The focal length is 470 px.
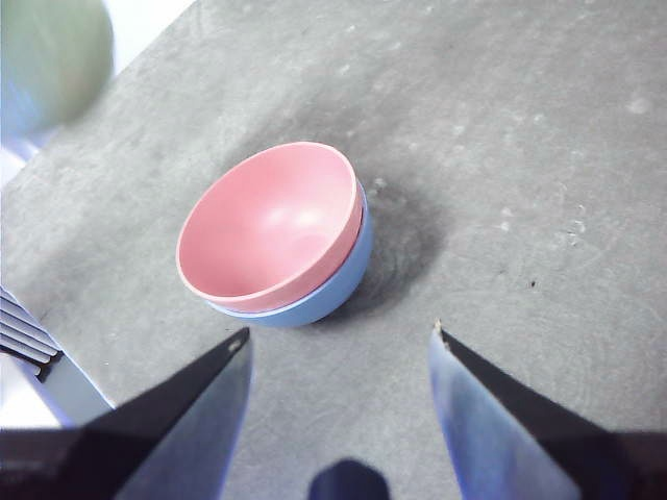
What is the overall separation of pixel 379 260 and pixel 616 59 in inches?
11.01

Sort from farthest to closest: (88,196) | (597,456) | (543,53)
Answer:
(88,196) → (543,53) → (597,456)

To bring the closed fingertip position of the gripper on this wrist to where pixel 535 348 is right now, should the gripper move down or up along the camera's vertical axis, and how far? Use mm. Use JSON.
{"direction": "down", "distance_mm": 40}

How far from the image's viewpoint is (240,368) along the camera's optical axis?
0.375 feet

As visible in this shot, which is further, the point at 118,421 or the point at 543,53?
the point at 543,53

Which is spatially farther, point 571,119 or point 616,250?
point 571,119

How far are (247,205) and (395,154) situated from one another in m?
0.155

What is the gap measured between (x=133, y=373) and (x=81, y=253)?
0.663ft

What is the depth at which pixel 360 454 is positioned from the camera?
31.8 centimetres

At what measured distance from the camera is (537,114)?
1.378ft

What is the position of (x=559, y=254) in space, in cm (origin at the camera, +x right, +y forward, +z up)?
(15.7, 34.1, -0.4)

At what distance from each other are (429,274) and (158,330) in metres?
0.257

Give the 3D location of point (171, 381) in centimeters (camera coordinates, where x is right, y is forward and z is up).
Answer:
(-3.5, 9.6, -2.7)

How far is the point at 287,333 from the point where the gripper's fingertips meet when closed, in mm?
264

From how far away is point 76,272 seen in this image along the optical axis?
0.535m

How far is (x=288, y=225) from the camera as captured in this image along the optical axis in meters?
0.408

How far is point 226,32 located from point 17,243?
0.425 metres

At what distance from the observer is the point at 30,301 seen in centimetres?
53.7

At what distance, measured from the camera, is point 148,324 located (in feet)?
1.480

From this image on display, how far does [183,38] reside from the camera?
0.778 metres

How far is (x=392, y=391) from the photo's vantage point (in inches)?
13.10

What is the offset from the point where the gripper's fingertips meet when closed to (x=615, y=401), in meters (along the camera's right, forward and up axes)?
(0.162, 0.146, -0.065)

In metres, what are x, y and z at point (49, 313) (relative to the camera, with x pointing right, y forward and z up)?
(-0.318, 0.514, -0.070)

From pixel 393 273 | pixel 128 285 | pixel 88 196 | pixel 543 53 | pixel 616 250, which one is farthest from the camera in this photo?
pixel 88 196

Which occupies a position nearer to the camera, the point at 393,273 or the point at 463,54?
the point at 393,273

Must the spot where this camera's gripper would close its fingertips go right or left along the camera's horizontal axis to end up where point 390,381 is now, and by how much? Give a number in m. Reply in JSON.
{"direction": "right", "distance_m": 0.035}

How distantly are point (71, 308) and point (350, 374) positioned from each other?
0.334 metres
